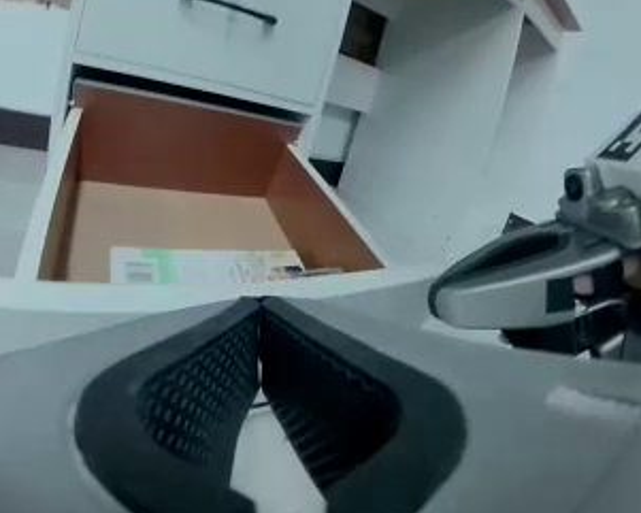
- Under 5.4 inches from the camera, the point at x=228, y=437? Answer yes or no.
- yes
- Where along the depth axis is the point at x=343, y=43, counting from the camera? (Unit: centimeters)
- 87.3 centimeters
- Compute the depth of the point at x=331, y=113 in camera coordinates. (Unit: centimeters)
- 95.4 centimeters
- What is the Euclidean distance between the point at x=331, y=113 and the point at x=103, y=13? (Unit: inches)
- 32.7 inches
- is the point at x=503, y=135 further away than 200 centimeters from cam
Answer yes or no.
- no
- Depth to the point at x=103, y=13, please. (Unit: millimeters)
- 196 millimeters
